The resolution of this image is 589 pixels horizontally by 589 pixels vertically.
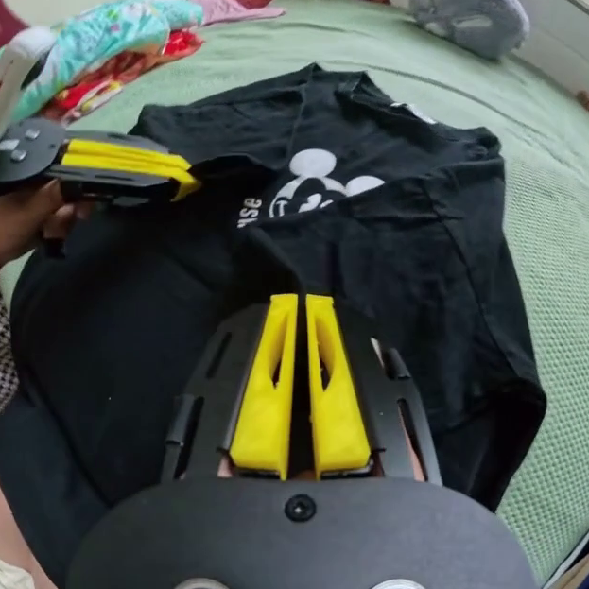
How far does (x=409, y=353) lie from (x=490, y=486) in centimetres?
10.8

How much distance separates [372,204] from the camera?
0.654 feet

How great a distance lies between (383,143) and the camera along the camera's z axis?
0.757ft

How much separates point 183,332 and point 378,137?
25.3 cm

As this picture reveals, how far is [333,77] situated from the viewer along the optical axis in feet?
0.907

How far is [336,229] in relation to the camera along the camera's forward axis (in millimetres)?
195

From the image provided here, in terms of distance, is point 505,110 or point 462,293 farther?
point 505,110

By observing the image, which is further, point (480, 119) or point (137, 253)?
point (480, 119)

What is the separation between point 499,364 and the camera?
5.48 inches

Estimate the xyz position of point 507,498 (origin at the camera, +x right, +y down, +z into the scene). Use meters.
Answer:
(0.144, 0.138, 0.108)

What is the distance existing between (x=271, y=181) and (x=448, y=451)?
245 millimetres

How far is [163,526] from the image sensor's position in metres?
0.038

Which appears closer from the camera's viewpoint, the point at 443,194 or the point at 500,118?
the point at 443,194

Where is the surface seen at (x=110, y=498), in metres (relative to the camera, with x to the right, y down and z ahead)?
(-0.139, 0.146, 0.130)

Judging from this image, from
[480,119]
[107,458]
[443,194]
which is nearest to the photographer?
[107,458]

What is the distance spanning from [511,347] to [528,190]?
19.8 cm

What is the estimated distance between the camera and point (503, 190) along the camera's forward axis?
197 mm

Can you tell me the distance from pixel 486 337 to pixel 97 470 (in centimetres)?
30.1

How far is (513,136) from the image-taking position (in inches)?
10.08

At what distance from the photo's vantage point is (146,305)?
7.38 inches

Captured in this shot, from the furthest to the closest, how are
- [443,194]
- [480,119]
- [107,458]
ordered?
[480,119] > [443,194] > [107,458]

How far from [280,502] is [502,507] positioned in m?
0.186

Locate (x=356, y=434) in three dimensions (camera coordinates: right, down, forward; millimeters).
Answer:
(16, 37, 63)
